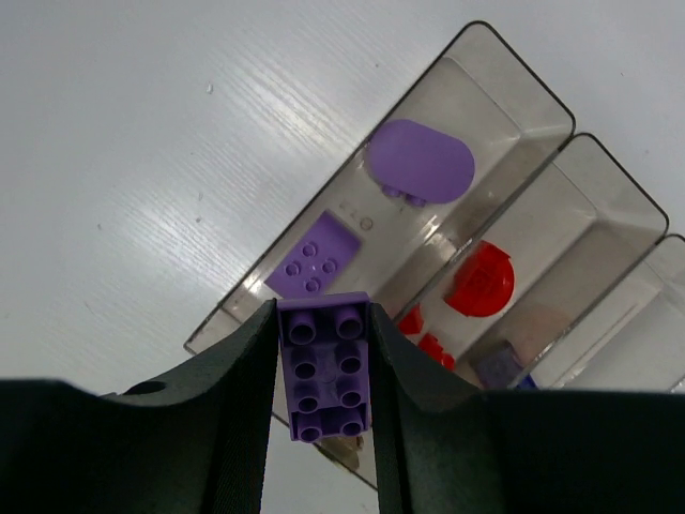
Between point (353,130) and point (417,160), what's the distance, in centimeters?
5.2 centimeters

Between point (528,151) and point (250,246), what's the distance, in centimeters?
18.8 centimeters

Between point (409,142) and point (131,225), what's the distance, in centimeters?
18.5 centimeters

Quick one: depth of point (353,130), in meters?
0.263 meters

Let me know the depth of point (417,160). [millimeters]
235 millimeters

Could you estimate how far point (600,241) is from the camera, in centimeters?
26.5 centimeters

